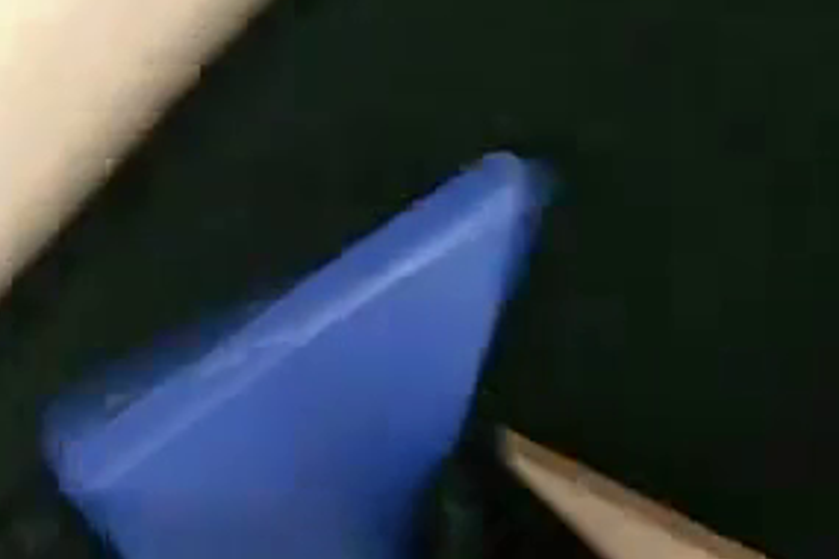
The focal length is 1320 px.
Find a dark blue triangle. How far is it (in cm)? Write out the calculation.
Position in the image: (295, 483)
Edges: (96, 383), (428, 484)
Size in pixels = sqrt((428 - 96)^2 + (484 - 383)^2) = 347 px
Real size ≈ 3.0 cm
Depth = focal length * real size / size in pixels = 1320 * 3.0 / 347 = 11.4 cm
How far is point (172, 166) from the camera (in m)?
0.110
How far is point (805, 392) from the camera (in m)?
0.120
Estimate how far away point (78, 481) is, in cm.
11.4
